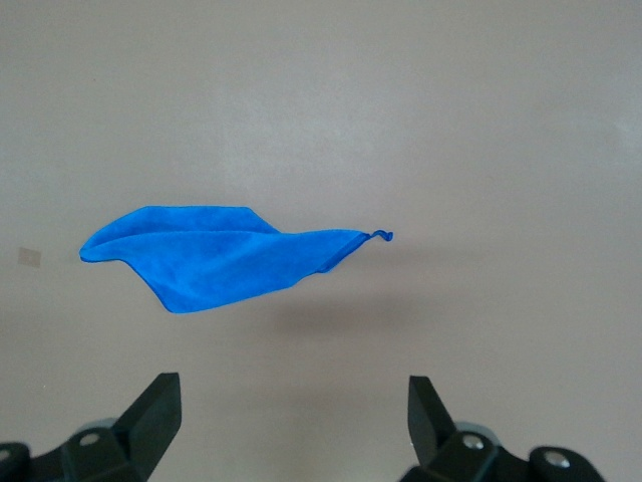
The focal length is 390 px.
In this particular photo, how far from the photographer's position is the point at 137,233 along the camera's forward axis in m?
0.54

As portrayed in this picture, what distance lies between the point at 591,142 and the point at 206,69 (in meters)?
0.54

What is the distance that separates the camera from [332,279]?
1.834 ft

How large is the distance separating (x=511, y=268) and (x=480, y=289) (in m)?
0.05

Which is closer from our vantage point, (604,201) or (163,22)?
(163,22)

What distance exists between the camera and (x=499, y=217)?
1.809ft

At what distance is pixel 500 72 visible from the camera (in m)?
0.53

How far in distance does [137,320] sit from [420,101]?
506mm

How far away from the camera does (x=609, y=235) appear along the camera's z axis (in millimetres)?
558

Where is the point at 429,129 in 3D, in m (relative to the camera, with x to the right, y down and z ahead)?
(0.146, -0.156, 0.533)

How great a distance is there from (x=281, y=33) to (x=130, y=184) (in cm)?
28.9

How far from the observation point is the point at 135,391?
57.4cm

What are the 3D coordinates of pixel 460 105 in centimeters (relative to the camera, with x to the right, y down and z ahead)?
(18.8, -18.7, 53.0)

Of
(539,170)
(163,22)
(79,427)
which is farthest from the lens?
(79,427)

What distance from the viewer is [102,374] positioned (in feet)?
1.87

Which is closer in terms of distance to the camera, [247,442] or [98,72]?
[98,72]

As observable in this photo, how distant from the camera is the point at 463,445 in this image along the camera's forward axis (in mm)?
102

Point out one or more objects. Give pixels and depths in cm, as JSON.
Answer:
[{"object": "bright blue towel", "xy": [211, 257], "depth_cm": 54.7}]
